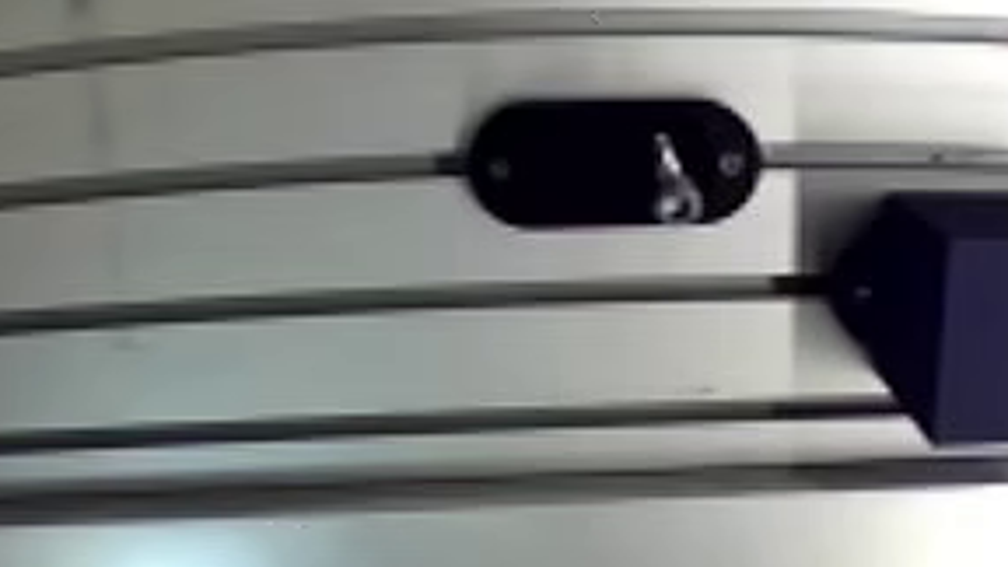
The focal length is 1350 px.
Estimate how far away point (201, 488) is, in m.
0.52
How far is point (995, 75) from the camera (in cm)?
46.8
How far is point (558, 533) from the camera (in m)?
0.53
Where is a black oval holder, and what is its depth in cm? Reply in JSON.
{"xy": [540, 162], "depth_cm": 45.6}
